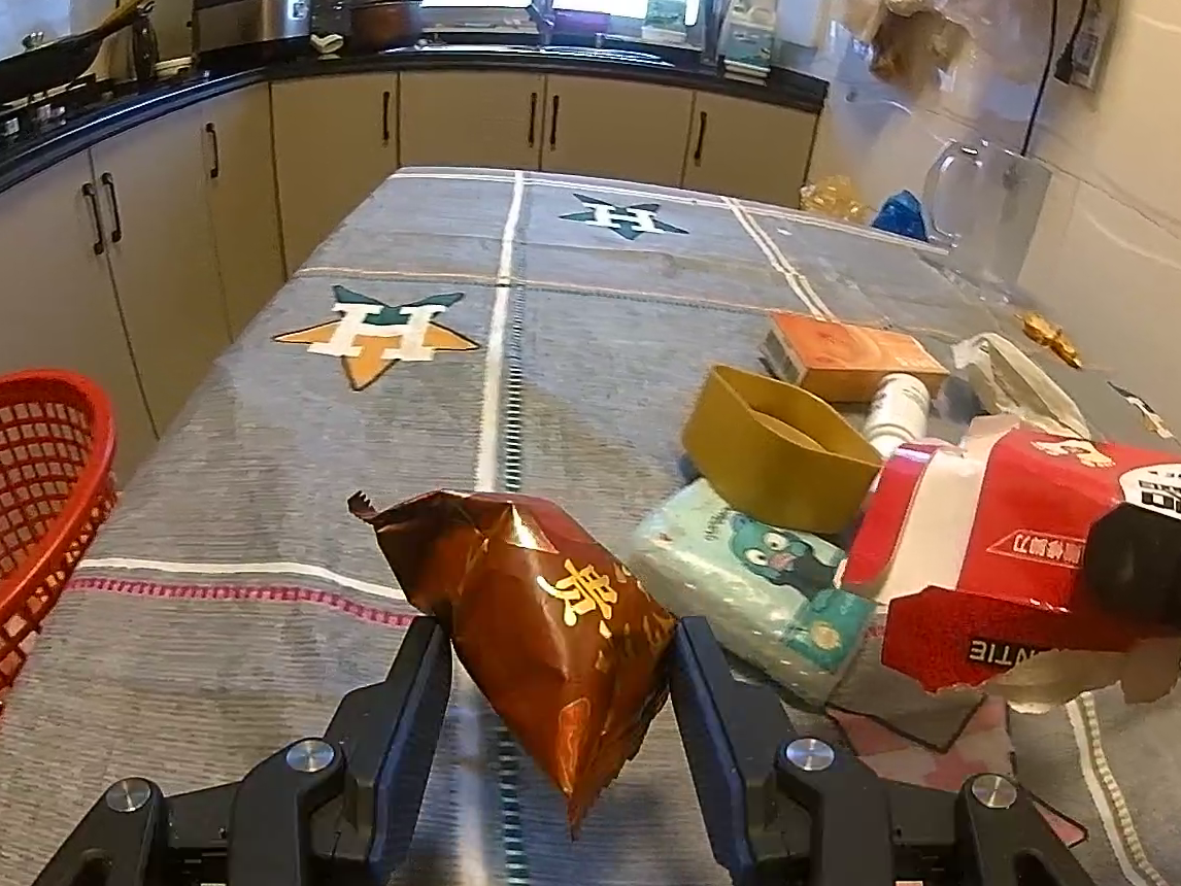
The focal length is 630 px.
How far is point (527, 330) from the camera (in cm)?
32.7
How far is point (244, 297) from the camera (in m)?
1.434
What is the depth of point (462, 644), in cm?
10.8
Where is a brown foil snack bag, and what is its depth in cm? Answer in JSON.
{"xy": [555, 632], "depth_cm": 9.8}
